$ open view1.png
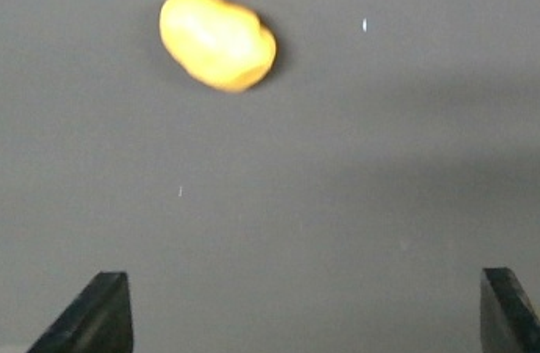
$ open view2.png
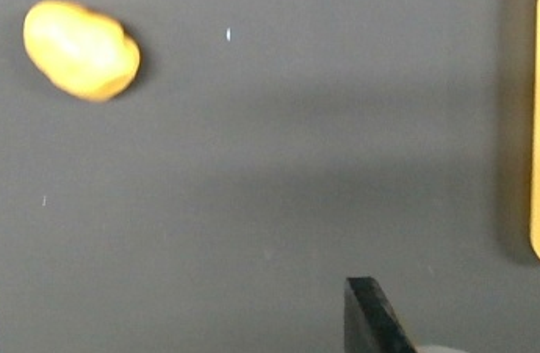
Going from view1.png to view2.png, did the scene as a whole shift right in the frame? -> no
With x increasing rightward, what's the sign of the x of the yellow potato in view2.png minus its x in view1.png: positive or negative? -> negative
